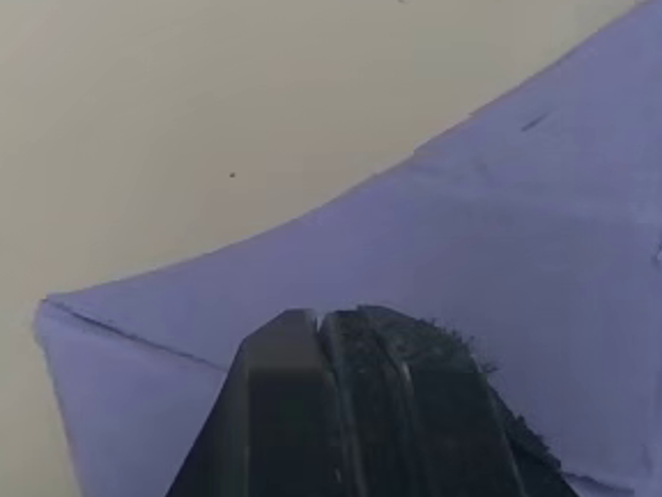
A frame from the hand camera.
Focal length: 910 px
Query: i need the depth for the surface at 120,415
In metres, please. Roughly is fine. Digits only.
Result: 0.10
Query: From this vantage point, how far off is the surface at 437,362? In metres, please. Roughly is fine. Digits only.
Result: 0.07
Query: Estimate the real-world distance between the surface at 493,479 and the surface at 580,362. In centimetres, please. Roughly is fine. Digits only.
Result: 3
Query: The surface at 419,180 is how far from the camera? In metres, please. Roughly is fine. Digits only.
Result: 0.11
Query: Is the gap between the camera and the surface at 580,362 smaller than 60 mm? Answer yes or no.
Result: no
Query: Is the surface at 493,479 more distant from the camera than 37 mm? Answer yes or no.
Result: yes
